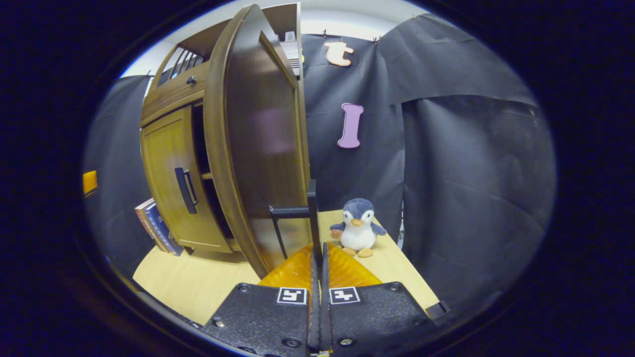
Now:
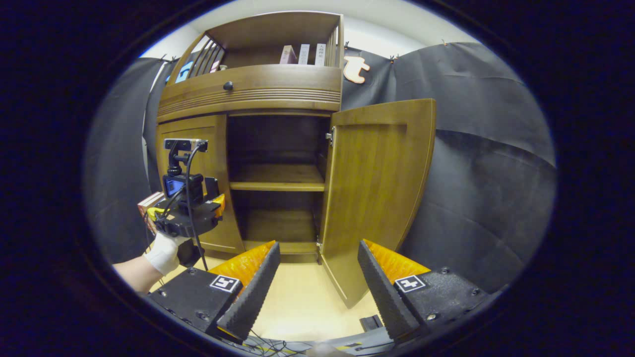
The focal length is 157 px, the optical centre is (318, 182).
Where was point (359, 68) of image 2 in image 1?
[342, 51]
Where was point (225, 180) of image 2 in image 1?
[196, 171]
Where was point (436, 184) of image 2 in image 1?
[450, 159]
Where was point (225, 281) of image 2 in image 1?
on the gripper
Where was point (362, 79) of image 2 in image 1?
[348, 62]
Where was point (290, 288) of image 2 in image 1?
hidden
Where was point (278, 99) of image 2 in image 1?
hidden
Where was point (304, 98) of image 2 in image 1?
hidden
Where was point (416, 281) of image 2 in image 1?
on the gripper
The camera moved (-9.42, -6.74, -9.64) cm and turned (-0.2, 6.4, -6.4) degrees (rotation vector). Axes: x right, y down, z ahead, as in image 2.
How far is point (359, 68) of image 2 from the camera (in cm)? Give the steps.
Same point in image 1: (342, 51)
Lens distortion: too large to triangulate
Estimated depth ~ 77.9 cm
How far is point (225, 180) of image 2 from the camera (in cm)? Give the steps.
Same point in image 1: (196, 171)
Lens distortion: too large to triangulate
Estimated depth ~ 38.2 cm
